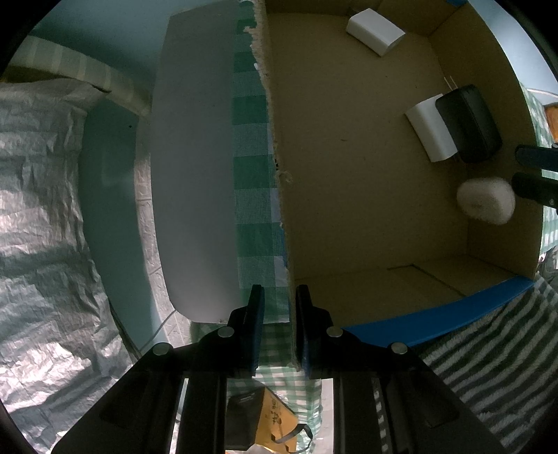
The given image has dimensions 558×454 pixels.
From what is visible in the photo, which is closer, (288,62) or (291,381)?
(288,62)

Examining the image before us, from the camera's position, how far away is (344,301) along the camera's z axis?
0.14 m

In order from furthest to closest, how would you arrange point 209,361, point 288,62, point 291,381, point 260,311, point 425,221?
point 291,381
point 425,221
point 288,62
point 260,311
point 209,361

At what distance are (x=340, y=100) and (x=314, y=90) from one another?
0.084 feet

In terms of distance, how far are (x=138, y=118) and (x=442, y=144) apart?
0.63 m

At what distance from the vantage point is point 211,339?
7.4 centimetres

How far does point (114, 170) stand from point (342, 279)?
19.43 inches

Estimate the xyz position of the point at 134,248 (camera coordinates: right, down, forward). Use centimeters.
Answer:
(-35.2, 3.4, 44.1)

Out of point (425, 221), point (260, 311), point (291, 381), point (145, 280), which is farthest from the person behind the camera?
point (291, 381)

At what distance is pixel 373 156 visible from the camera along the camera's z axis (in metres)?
0.17

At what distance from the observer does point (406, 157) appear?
0.17 meters

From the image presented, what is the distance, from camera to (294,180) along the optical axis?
0.18 m

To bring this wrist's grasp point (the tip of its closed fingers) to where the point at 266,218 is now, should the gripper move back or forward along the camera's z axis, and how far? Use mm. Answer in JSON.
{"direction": "forward", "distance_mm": 50}

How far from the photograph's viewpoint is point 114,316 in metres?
0.22

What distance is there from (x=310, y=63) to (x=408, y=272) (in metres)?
0.22

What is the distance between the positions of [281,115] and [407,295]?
18.3 centimetres

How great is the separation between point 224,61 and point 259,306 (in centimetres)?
21.9

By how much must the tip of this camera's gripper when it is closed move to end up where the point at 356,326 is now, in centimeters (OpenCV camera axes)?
(4.6, 1.8, -2.2)

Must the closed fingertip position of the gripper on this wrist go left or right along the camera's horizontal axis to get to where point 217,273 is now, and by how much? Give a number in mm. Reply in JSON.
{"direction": "left", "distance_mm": 55}

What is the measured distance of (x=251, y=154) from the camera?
0.565ft

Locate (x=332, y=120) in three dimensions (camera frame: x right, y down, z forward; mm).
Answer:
(51, -103, 169)

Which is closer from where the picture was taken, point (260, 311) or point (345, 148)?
point (260, 311)

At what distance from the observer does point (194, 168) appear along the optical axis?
17.6 cm

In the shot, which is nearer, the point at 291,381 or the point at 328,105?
the point at 328,105

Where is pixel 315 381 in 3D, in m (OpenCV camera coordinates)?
(0.136, 0.508, 0.602)

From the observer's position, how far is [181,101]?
6.46 inches

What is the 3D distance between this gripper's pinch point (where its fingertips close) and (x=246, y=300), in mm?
76
